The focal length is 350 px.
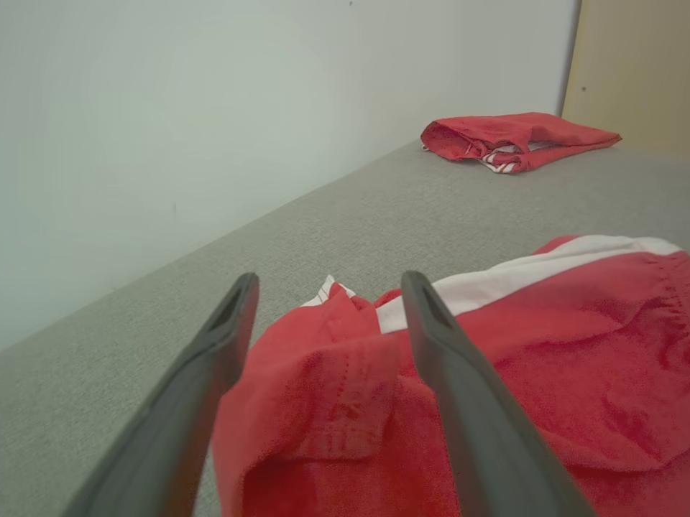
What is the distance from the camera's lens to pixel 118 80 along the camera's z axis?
399 millimetres

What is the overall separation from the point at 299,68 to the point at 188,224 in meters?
0.299

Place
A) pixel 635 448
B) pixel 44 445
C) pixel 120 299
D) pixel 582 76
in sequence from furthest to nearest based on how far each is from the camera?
1. pixel 582 76
2. pixel 120 299
3. pixel 44 445
4. pixel 635 448

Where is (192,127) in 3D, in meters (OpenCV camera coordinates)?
(-0.211, -0.181, 0.472)

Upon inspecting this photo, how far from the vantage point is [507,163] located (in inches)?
16.07

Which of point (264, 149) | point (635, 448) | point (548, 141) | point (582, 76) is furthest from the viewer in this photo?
point (582, 76)

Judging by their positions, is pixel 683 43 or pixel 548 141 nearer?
pixel 548 141

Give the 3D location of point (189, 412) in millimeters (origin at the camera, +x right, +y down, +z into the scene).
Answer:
(-30, 30, 64)

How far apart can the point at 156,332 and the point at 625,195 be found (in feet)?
1.453

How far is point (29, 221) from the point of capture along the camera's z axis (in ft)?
1.244

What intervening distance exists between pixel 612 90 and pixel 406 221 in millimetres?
1094

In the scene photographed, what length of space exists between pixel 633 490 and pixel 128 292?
1.223 feet

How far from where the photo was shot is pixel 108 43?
0.382m

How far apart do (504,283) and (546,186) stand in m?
0.239

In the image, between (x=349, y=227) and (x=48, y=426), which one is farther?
(x=349, y=227)

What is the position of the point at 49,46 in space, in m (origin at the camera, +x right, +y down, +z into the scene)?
(-0.316, -0.229, 0.347)

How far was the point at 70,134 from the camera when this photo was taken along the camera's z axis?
38.2 centimetres

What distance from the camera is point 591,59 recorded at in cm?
103.6

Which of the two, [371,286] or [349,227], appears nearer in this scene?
[371,286]

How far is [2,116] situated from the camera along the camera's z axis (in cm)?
33.7

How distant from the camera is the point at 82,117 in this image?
0.385m

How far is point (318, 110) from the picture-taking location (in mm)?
598

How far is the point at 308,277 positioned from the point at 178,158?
316 millimetres
